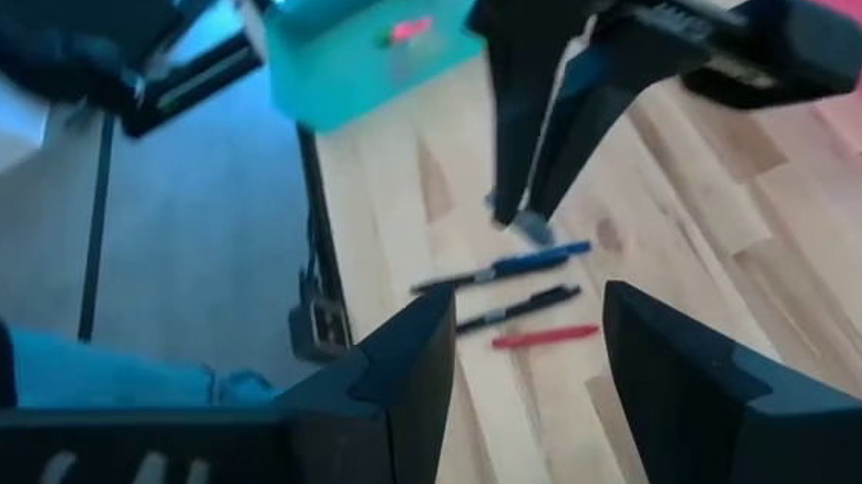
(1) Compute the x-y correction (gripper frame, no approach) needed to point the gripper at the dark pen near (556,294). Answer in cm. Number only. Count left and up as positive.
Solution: [-4.5, -14.6]
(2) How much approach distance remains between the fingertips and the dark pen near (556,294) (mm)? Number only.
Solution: 263
